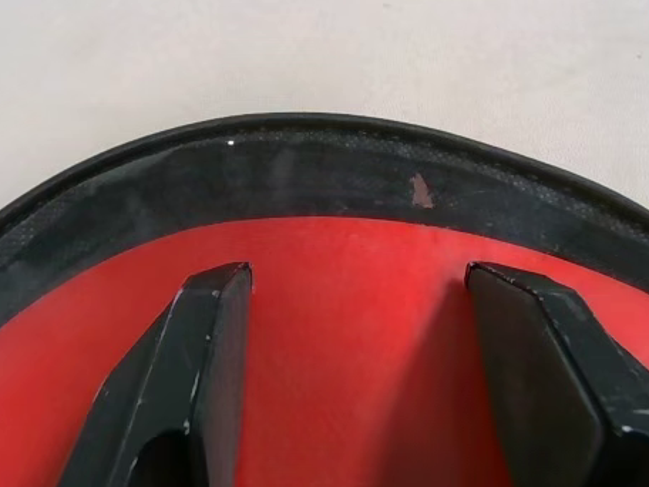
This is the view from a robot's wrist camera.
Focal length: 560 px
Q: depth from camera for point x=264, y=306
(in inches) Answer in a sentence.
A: In camera coordinates, point x=264, y=306 has a depth of 4.3 inches.
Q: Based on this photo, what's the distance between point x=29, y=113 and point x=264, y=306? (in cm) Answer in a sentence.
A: From point x=29, y=113 to point x=264, y=306 it is 9.2 centimetres.
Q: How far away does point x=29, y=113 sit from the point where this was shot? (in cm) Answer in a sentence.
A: Relative to the camera, point x=29, y=113 sits at a depth of 14.9 centimetres.
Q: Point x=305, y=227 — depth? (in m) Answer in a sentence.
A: The estimated depth of point x=305, y=227 from the camera is 0.118 metres.
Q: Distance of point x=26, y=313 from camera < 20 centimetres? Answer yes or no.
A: yes
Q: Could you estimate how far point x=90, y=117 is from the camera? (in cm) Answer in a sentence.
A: Along the camera's viewing axis, point x=90, y=117 is 14.7 centimetres out.
